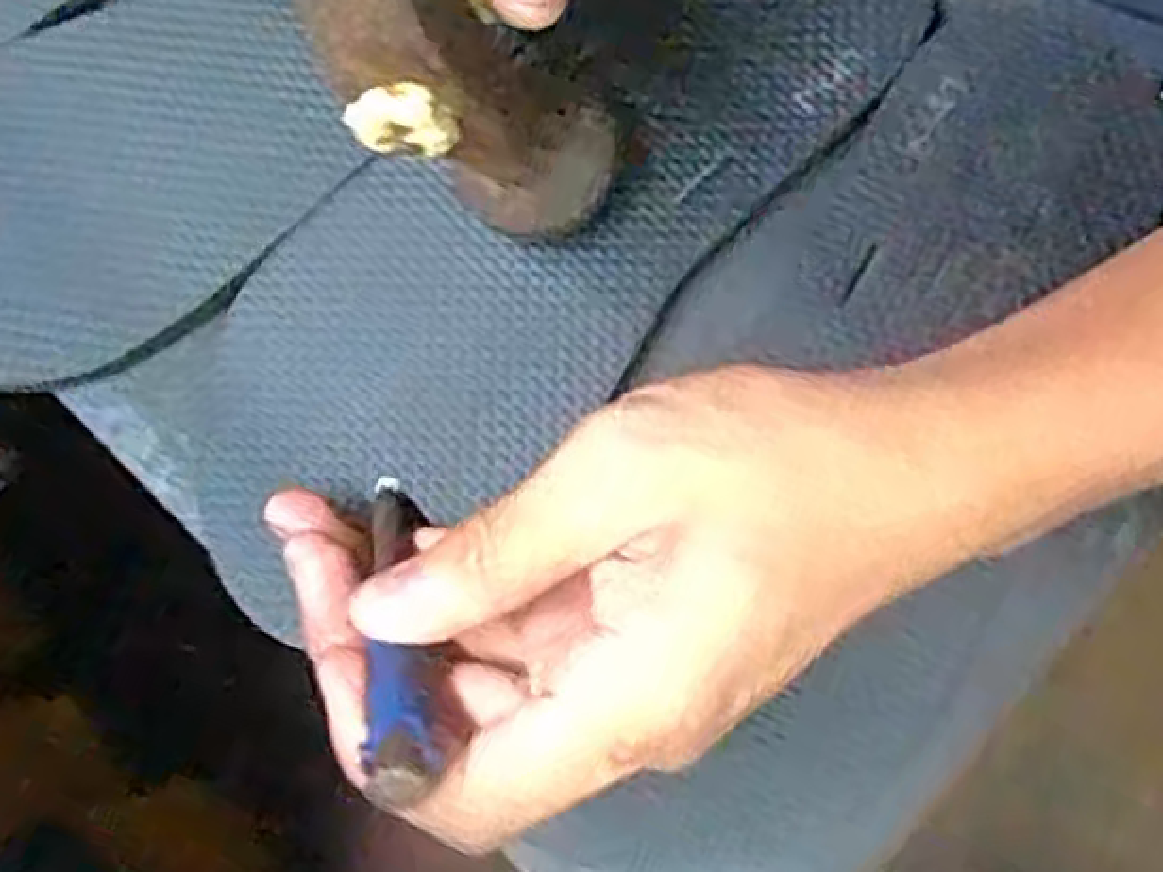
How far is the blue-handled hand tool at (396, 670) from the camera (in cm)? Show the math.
Edge pixels: (394, 481), (392, 807)
Actual span across the line of sight ≈ 7.2 cm
Apparent span = √((394 - 392)² + (807 - 481)²) = 326 px
Focal length ≈ 1250 px
Depth = focal length × actual span / apparent span = 1250 × 7.2 / 326 = 27.6 cm
